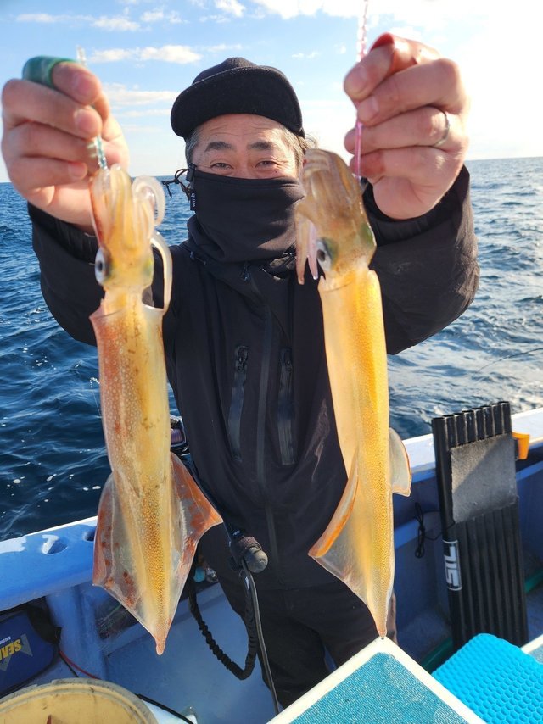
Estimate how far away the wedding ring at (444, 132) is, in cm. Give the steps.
Edges: (446, 111), (437, 148)
Actual span: about 2.2 cm
Span in pixels = sqrt((446 - 437)^2 + (148 - 111)^2) = 38 px
Focal length: about 480 px
Depth = focal length * actual span / span in pixels = 480 * 2.2 / 38 = 27.8 cm
